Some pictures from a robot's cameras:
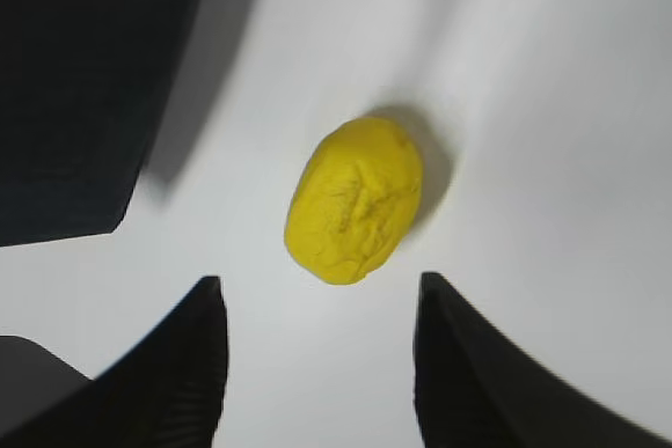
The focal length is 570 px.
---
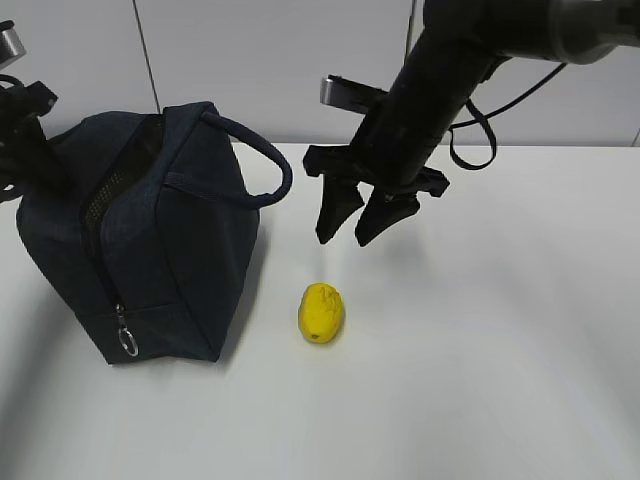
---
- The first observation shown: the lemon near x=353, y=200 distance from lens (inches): 8
